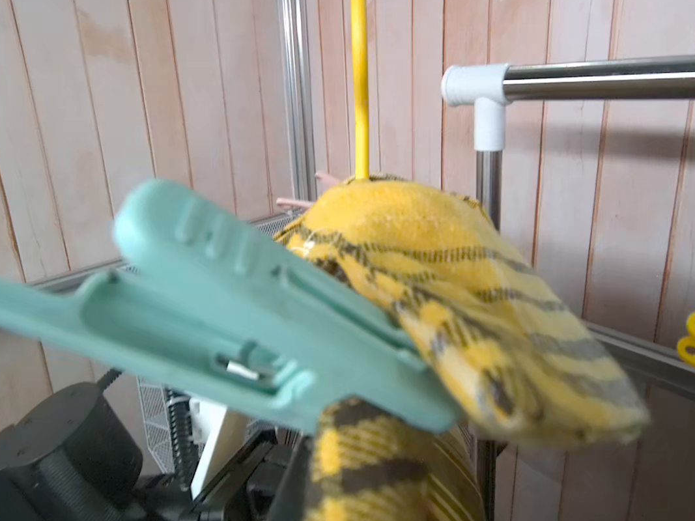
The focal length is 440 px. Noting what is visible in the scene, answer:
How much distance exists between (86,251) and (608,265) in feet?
2.292

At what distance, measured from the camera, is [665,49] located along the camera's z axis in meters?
0.423

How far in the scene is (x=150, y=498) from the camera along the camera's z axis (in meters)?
0.290

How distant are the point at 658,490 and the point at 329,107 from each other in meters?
0.702

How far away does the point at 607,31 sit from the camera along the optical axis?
17.68 inches

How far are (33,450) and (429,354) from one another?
0.286m

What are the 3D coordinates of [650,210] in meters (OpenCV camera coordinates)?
(0.335, -0.053, 0.479)

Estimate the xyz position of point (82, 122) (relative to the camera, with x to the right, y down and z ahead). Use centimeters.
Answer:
(-36.8, -17.9, 59.3)

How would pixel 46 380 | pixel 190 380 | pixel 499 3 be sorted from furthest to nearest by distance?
pixel 46 380 → pixel 499 3 → pixel 190 380

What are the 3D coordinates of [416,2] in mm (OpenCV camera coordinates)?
(98, -346, 593)

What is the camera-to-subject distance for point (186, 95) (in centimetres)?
67.6

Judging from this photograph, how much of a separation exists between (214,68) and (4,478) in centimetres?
59.9

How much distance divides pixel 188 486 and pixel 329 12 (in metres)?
0.683

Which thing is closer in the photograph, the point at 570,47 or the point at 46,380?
the point at 570,47

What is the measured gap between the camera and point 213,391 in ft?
0.214

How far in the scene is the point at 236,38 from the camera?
709mm

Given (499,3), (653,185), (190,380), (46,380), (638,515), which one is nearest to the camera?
(190,380)

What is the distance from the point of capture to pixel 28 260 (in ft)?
1.937

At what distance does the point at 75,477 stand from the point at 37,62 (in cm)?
51.0

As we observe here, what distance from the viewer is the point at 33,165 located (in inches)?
22.33

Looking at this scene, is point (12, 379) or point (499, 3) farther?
point (12, 379)

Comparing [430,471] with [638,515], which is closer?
[430,471]

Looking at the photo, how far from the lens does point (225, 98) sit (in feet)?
2.362
